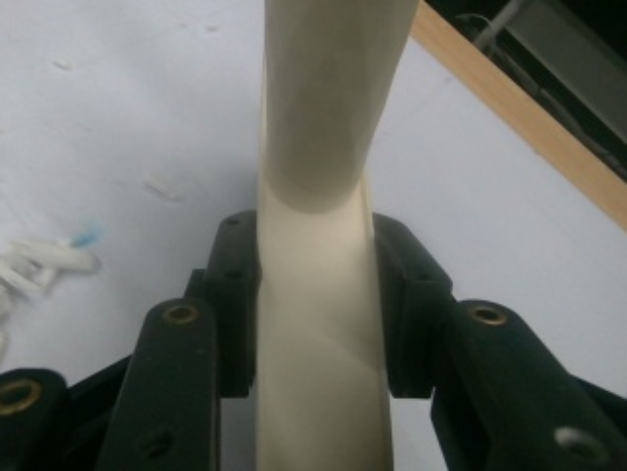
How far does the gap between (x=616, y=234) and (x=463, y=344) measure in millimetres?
300

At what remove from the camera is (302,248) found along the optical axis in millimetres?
94

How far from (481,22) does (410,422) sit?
5.268 feet

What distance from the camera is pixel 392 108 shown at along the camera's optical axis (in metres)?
0.270

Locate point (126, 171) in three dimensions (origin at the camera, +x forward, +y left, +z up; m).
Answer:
(0.176, 0.080, 0.027)

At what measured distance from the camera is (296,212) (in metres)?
0.099

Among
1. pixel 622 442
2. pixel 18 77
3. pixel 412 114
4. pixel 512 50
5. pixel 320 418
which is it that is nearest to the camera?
pixel 622 442

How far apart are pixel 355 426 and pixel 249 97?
188mm

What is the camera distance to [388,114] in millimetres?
266

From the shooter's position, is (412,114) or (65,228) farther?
(412,114)

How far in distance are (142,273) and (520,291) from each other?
199 millimetres

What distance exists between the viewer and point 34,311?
0.452ft

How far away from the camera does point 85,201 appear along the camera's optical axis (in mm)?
162

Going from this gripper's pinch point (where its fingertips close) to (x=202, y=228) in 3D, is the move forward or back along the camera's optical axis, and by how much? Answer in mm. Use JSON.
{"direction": "forward", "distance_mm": 67}

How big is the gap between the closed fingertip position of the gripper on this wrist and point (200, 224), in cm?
8.2

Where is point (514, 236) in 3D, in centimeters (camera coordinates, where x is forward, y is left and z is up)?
(26.3, -11.8, -0.1)

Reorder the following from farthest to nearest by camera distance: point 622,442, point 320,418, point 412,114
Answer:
1. point 412,114
2. point 320,418
3. point 622,442

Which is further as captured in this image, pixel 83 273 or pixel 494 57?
pixel 494 57

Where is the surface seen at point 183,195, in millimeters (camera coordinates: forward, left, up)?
(182, 57, 18)

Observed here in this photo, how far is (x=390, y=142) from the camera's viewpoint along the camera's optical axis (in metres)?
0.255

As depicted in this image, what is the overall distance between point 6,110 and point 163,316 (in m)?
0.154

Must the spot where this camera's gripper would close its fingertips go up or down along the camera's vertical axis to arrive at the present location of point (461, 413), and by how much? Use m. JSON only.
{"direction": "down", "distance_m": 0.021}

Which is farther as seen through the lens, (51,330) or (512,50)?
(512,50)

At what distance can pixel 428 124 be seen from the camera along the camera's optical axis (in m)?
0.277

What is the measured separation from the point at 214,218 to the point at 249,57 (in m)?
0.108

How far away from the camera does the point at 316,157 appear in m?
0.089

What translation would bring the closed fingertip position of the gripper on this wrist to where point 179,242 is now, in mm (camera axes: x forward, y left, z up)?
(59, 54, 4)
